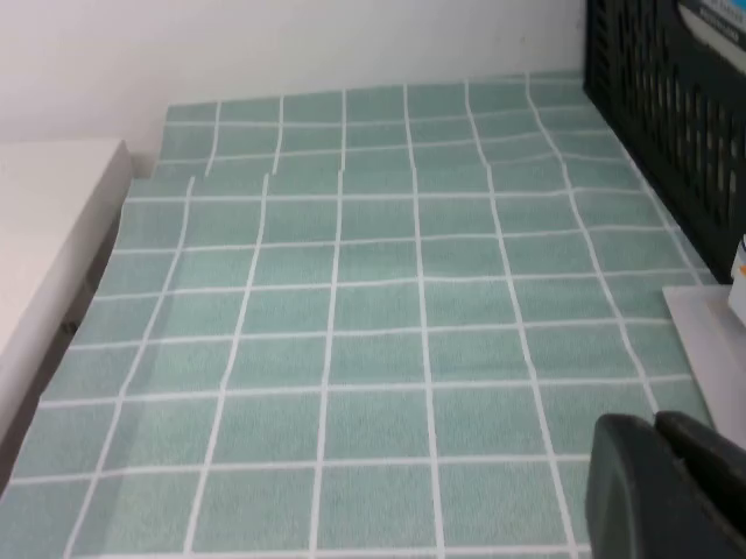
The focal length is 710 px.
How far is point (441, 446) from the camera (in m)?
0.308
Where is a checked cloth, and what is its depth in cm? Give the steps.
Location: (373, 327)
Opposite edges: (86, 316), (668, 316)
Apparent size = 668 - 86 = 582 px
True size ~ 30.7 cm
Depth = focal length * true size / apparent size = 710 * 30.7 / 582 = 37.5 cm
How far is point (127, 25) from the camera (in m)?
0.539
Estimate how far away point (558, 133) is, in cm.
51.3
